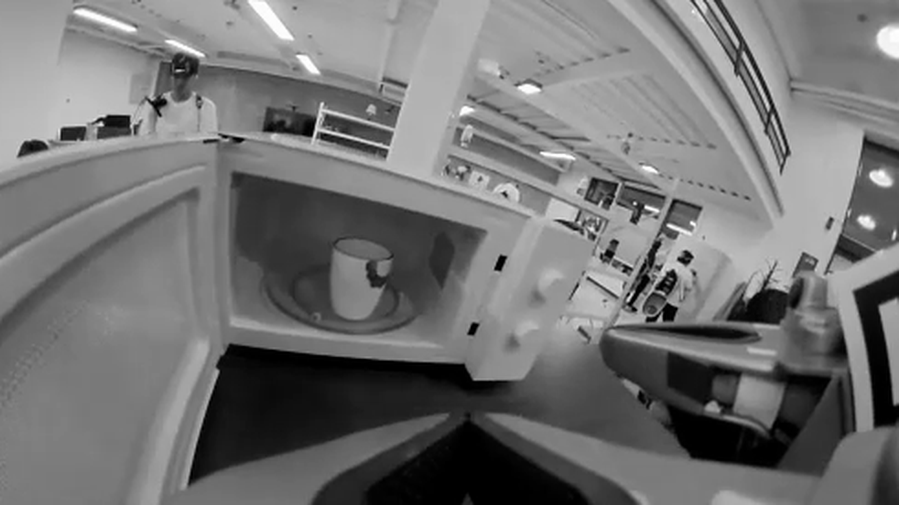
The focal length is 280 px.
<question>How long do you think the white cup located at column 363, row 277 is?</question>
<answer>Around 10.5cm long.</answer>
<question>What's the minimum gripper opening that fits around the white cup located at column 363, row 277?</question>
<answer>I'd say 7.0cm.</answer>
